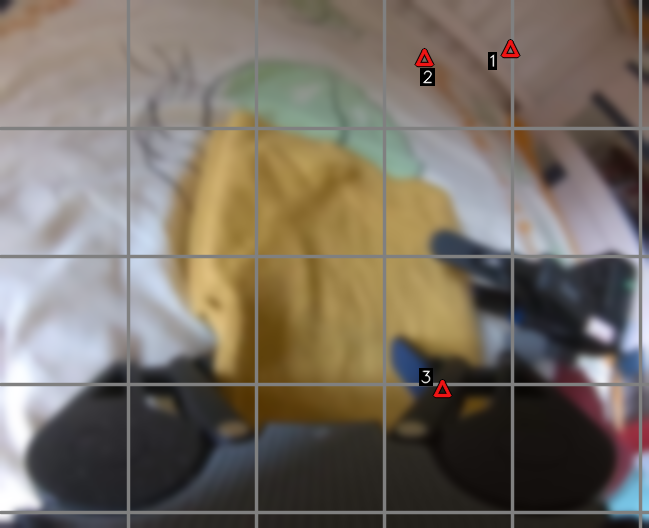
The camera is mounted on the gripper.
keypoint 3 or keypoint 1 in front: keypoint 3
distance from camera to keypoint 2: 72 cm
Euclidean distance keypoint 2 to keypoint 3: 98 cm
